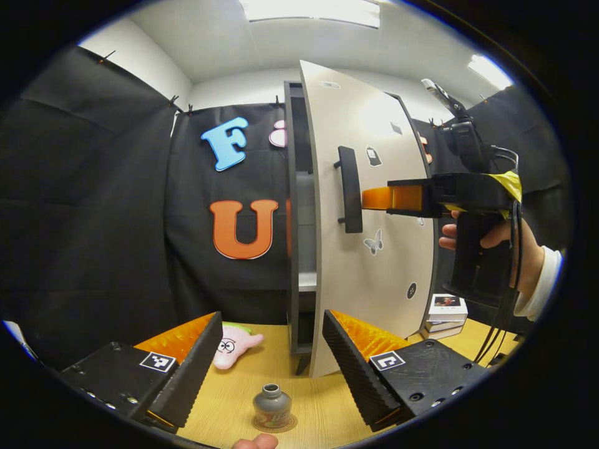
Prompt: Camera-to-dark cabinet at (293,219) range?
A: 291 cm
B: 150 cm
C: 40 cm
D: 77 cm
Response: C

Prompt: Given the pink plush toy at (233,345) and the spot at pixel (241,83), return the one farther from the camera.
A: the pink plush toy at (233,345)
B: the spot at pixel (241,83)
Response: B

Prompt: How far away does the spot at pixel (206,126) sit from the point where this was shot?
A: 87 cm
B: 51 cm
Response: A

